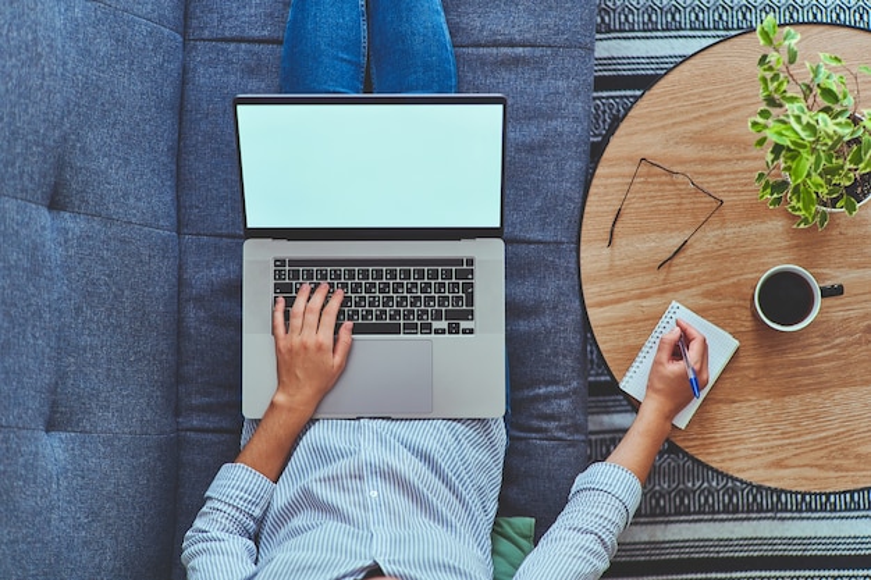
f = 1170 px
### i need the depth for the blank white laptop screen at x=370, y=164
Approximately 1.58 m.

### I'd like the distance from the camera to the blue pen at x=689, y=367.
Approximately 1.54 m.

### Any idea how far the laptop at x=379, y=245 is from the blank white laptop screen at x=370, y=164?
Approximately 0.11 m.

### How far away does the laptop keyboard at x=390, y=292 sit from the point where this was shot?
Approximately 1.60 m.

